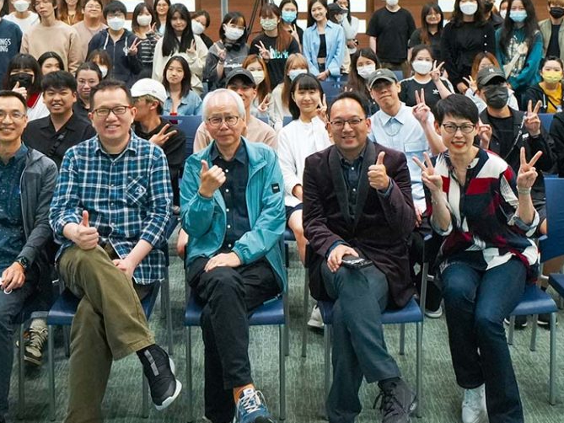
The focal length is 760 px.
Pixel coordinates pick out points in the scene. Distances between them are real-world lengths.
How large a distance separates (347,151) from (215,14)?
930 centimetres

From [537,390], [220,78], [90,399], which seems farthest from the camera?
[220,78]

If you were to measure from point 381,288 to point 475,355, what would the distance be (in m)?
0.49

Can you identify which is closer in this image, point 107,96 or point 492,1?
point 107,96

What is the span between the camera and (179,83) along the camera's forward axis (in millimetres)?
5486

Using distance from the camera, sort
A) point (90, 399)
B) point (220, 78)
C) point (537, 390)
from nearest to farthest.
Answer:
point (90, 399)
point (537, 390)
point (220, 78)

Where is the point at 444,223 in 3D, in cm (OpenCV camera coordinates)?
(69, 5, 328)

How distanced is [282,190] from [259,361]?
967 millimetres

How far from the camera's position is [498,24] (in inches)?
272

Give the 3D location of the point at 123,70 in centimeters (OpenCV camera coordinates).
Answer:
(-138, -123, 645)

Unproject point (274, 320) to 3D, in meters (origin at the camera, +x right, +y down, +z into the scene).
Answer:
(-0.03, 0.44, 3.07)

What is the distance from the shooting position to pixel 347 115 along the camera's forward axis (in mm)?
3190

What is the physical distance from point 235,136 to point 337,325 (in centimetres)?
90

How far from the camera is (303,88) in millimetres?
4395

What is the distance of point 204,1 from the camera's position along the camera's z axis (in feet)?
39.4

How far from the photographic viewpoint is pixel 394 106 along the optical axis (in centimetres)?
441

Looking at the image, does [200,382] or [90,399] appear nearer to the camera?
[90,399]

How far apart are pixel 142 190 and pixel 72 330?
67 centimetres

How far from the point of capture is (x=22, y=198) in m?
3.24

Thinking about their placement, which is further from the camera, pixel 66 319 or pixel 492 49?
pixel 492 49

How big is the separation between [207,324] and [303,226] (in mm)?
627

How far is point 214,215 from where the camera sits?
323 centimetres

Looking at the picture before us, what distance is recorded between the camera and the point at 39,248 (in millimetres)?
3179
